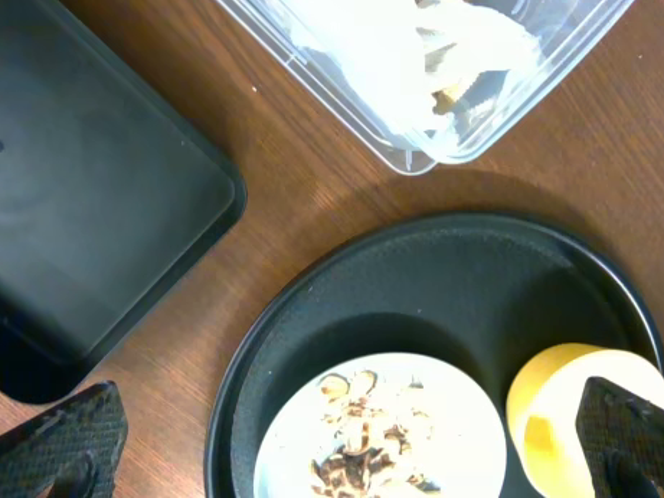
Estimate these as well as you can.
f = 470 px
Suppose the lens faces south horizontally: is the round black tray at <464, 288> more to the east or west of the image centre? West.
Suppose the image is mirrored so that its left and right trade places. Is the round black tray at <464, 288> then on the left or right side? Left.
